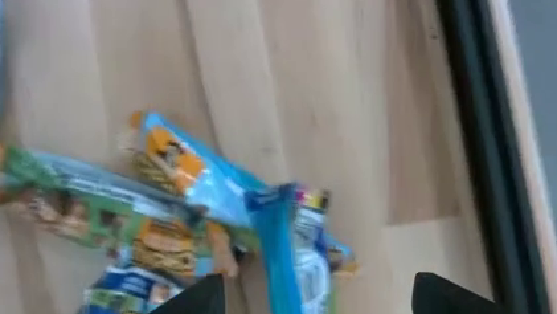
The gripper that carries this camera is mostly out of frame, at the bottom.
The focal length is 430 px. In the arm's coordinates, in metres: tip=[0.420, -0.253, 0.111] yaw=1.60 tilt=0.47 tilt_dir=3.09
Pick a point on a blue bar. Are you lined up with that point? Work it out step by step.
Blue bar: pixel (304, 305)
Spot straight below the gripper: (307, 285)
Gap right in the picture ≈ -0.001 m
Gap up in the picture ≈ -0.009 m
Picture right, in the arm's axes = (cos(yaw), sin(yaw)) = (cos(1.60), sin(1.60)) = (-0.029, 1.000)
Picture up, in the arm's axes = (-sin(yaw), cos(yaw)) = (-1.000, -0.029)
Move = gap right × picture right + gap up × picture up = -0.001 × (-0.029, 1.000) + (-0.009) × (-1.000, -0.029) = (0.009, -0.001) m
Target = tip + move = (0.420, -0.253) + (0.009, -0.001) = (0.429, -0.254) m
Length of the move = √(0.009² + (-0.001)²) = 0.009 m
Lined up (within 0.02 m)? 0.009 < 0.02, so yes
